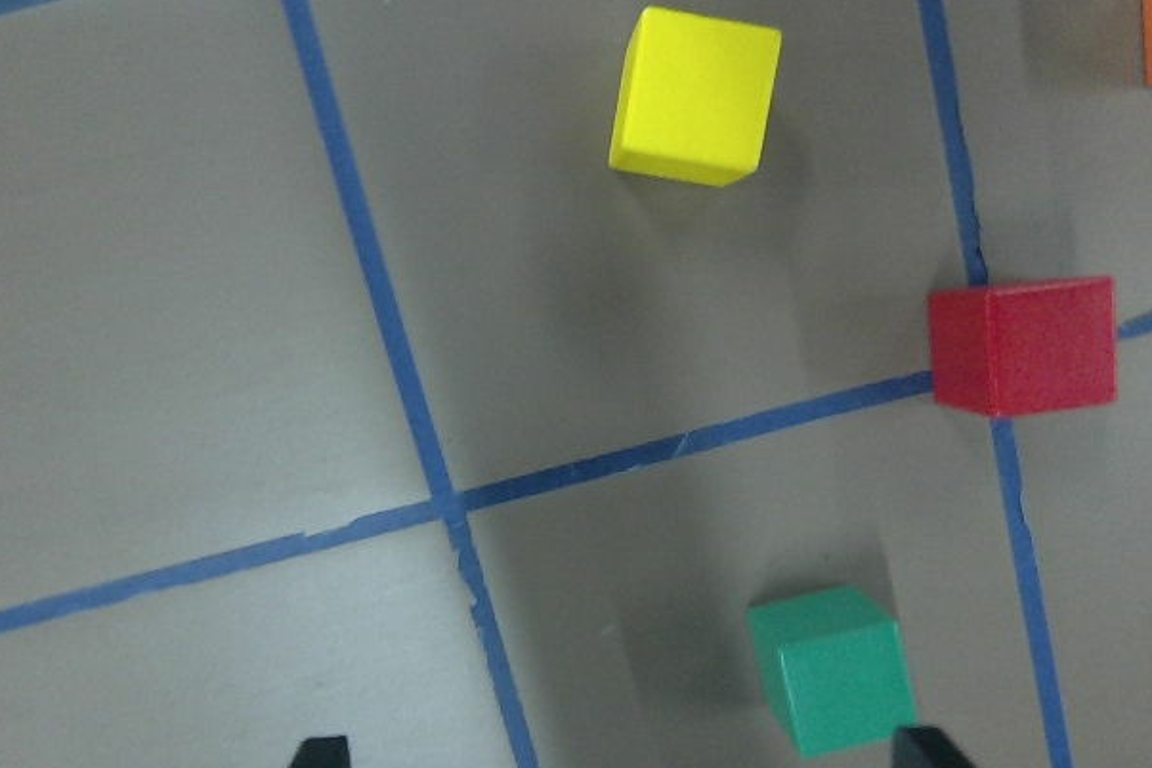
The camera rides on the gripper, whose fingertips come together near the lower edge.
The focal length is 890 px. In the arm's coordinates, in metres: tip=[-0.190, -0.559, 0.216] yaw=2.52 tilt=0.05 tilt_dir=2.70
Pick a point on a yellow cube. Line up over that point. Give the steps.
Yellow cube: at (700, 75)
Where the gripper would land: (555, 511)
Offset right in the image: about 0.050 m
Offset up in the image: about 0.165 m
Image right, in the arm's axes = (cos(yaw), sin(yaw)) = (cos(2.52), sin(2.52)) = (-0.813, 0.582)
Image up, in the arm's axes = (-sin(yaw), cos(yaw)) = (-0.582, -0.813)
Move = offset right * image right + offset up * image up = 0.050 * (-0.813, 0.582) + 0.165 * (-0.582, -0.813) = (-0.137, -0.105) m
Target = tip + move = (-0.190, -0.559) + (-0.137, -0.105) = (-0.327, -0.664) m
Length of the move = sqrt((-0.137)^2 + (-0.105)^2) = 0.173 m
Lined up before the move (within 0.02 m)? 0.173 >= 0.02, so no
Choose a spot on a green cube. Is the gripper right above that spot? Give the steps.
Green cube: at (832, 658)
Where the gripper would land: (555, 511)
Offset right in the image: about 0.105 m
Offset up in the image: about -0.052 m
Image right, in the arm's axes = (cos(yaw), sin(yaw)) = (cos(2.52), sin(2.52)) = (-0.813, 0.582)
Image up, in the arm's axes = (-sin(yaw), cos(yaw)) = (-0.582, -0.813)
Move = offset right * image right + offset up * image up = 0.105 * (-0.813, 0.582) + (-0.052) * (-0.582, -0.813) = (-0.055, 0.103) m
Target = tip + move = (-0.190, -0.559) + (-0.055, 0.103) = (-0.245, -0.456) m
Length of the move = sqrt((-0.055)^2 + 0.103^2) = 0.117 m
Lined up (within 0.02 m)? 0.117 >= 0.02, so no
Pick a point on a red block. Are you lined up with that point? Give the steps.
Red block: at (1019, 348)
Where the gripper would land: (555, 511)
Offset right in the image: about 0.172 m
Offset up in the image: about 0.068 m
Image right, in the arm's axes = (cos(yaw), sin(yaw)) = (cos(2.52), sin(2.52)) = (-0.813, 0.582)
Image up, in the arm's axes = (-sin(yaw), cos(yaw)) = (-0.582, -0.813)
Move = offset right * image right + offset up * image up = 0.172 * (-0.813, 0.582) + 0.068 * (-0.582, -0.813) = (-0.179, 0.045) m
Target = tip + move = (-0.190, -0.559) + (-0.179, 0.045) = (-0.369, -0.514) m
Length of the move = sqrt((-0.179)^2 + 0.045^2) = 0.185 m
Lined up (within 0.02 m)? 0.185 >= 0.02, so no
